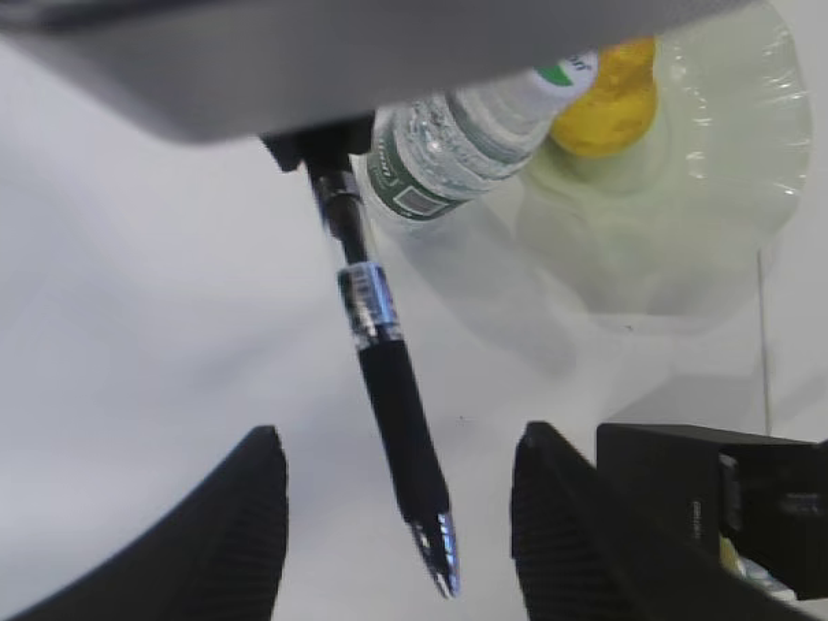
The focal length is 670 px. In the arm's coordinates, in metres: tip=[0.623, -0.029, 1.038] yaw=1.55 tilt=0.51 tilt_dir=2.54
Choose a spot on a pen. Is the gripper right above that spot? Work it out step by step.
Pen: at (387, 368)
Going straight down, the gripper lands at: (250, 346)
Gap right in the image ≈ 0.011 m
Gap up in the image ≈ 0.008 m, after correcting for the viewing angle (in raw pixels, the point is below the landing spot)
Image right, in the arm's axes = (cos(yaw), sin(yaw)) = (cos(1.55), sin(1.55)) = (0.021, 1.000)
Image up, in the arm's axes = (-sin(yaw), cos(yaw)) = (-1.000, 0.021)
Move = gap right · image right + gap up · image up = 0.011 · (0.021, 1.000) + 0.008 · (-1.000, 0.021) = (-0.008, 0.011) m
New position = tip + move = (0.623, -0.029) + (-0.008, 0.011) = (0.615, -0.018) m
Length of the move = √((-0.008)² + 0.011²) = 0.014 m
Lined up (within 0.02 m)? 0.014 < 0.02, so yes
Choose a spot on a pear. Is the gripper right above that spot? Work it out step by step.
Pear: at (609, 111)
Going straight down, the gripper lands at: (250, 346)
Gap right in the image ≈ 0.194 m
Gap up in the image ≈ 0.131 m
Image right, in the arm's axes = (cos(yaw), sin(yaw)) = (cos(1.55), sin(1.55)) = (0.021, 1.000)
Image up, in the arm's axes = (-sin(yaw), cos(yaw)) = (-1.000, 0.021)
Move = gap right · image right + gap up · image up = 0.194 · (0.021, 1.000) + 0.131 · (-1.000, 0.021) = (-0.127, 0.197) m
New position = tip + move = (0.623, -0.029) + (-0.127, 0.197) = (0.496, 0.168) m
Length of the move = √((-0.127)² + 0.197²) = 0.234 m
Lined up (within 0.02 m)? 0.234 ≥ 0.02, so no
